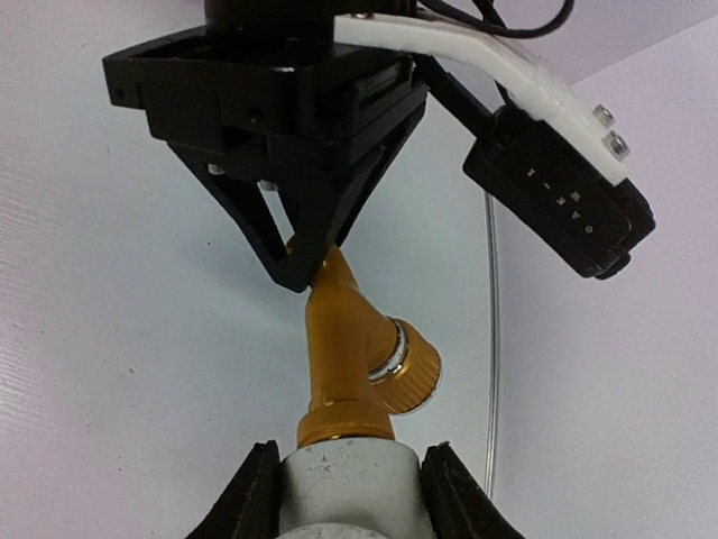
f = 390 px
- What's the lateral misalignment of the white fitting at 357,482 relative to the jaws?
- 0.001 meters to the left
- The white fitting at 357,482 is how far from the camera?
- 0.077 meters
